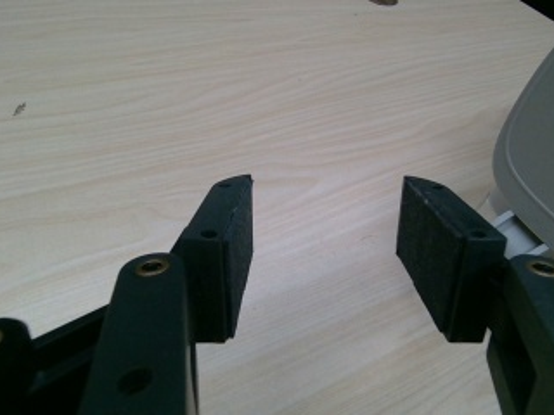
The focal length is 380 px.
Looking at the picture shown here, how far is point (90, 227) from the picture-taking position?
24.3cm

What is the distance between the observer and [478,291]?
0.079 metres

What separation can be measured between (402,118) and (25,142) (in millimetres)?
308

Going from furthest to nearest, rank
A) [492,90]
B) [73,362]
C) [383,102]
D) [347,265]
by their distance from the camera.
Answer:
1. [492,90]
2. [383,102]
3. [347,265]
4. [73,362]

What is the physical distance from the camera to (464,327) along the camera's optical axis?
0.273 ft

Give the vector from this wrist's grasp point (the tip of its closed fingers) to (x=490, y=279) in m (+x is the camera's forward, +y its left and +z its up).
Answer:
(-0.033, -0.028, -0.013)

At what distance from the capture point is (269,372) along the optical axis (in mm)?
197

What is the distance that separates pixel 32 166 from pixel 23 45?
158mm

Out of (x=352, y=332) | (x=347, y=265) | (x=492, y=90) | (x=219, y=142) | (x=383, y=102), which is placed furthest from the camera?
(x=492, y=90)

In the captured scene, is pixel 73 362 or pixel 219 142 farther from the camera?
pixel 219 142

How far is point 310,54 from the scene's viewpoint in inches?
15.65

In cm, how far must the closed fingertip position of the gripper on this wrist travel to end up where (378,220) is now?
16.6

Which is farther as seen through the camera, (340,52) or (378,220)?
(340,52)

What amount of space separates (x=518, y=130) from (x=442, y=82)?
0.285 meters

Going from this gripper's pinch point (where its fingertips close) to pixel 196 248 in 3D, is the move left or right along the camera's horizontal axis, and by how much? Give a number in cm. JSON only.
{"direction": "left", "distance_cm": 3.4}

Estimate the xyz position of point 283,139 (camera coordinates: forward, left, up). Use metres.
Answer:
(0.311, -0.006, 0.056)

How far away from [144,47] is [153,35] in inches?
0.95

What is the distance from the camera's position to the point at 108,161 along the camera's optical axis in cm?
27.8

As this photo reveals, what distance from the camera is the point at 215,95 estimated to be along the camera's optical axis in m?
0.337

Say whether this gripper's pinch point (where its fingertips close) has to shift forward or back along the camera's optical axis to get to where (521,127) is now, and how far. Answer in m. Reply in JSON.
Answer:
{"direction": "forward", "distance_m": 0.031}

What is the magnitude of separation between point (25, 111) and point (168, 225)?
6.26 inches

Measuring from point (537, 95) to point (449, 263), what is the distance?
3.73 inches

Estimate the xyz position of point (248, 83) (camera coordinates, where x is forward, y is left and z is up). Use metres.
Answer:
(0.353, 0.026, 0.116)

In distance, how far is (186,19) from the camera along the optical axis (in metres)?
0.414

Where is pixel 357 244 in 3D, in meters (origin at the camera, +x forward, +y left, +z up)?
(0.253, -0.055, -0.025)

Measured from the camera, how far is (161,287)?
0.068 meters

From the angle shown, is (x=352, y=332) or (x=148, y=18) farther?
(x=148, y=18)
